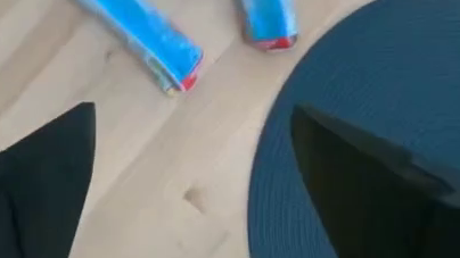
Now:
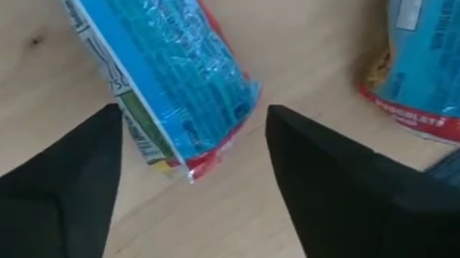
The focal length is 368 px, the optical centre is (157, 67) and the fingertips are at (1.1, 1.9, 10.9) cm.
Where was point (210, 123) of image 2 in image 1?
[186, 64]
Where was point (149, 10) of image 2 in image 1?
[151, 26]
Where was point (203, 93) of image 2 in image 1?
[180, 53]
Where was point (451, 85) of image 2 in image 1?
[272, 25]
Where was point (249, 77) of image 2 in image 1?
[197, 45]
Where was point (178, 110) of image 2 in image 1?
[172, 60]
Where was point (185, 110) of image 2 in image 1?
[175, 60]
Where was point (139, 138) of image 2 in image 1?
[158, 79]
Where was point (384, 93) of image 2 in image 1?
[253, 36]
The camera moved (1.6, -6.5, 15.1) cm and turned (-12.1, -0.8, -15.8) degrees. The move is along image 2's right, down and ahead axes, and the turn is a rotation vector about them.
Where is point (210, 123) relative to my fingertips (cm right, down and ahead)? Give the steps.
Same point in image 1: (186, 64)
Lens distortion: small
With the camera's turn undone = (186, 64) rotated by (12.1, 0.8, 15.8) degrees = (202, -5)
Disparity in y = -5 − 123 = -128 px
Pixels from centre = -5 − 67 = -72 px
Depth = (focal length × move down − pixels from centre × move ahead) / disparity = (368 × (-6.5) − (-72) × 15.1) / (-128) = (-2392 − (-1087.2)) / (-128) = -1304.8 / (-128) = 10.2 cm
Right of the camera = (x − centre x) × depth / focal length = (210 − 157) × 10.2 / 368 = 1.5 cm
Down from the camera = (y − centre y) × depth / focal length = (123 − 67) × 10.2 / 368 = 1.6 cm
From the fingertips = (right, down, depth) − fingertips = (1.5, 1.6, 10.2) − (1.1, 1.9, 10.9) = (0.4, -0.3, -0.7) cm
Would the fingertips close on that exact spot? yes
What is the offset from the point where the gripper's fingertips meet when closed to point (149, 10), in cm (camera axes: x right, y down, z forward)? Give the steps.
Same point in image 1: (151, 26)
Lens distortion: small
With the camera's turn undone = (151, 26) rotated by (12.1, 0.8, 15.8) degrees = (179, -54)
Disparity in y = -54 − 10 = -64 px
Pixels from centre = -54 − 67 = -121 px
Depth = (focal length × move down − pixels from centre × move ahead) / disparity = (368 × (-6.5) − (-121) × 15.1) / (-64) = (-2392 − (-1827.1)) / (-64) = -564.9 / (-64) = 8.8 cm
Right of the camera = (x − centre x) × depth / focal length = (149 − 157) × 8.8 / 368 = -0.2 cm
Down from the camera = (y − centre y) × depth / focal length = (10 − 67) × 8.8 / 368 = -1.4 cm
From the fingertips = (right, down, depth) − fingertips = (-0.2, -1.4, 8.8) − (1.1, 1.9, 10.9) = (-1.3, -3.3, -2.1) cm
Would the fingertips close on that exact spot? no
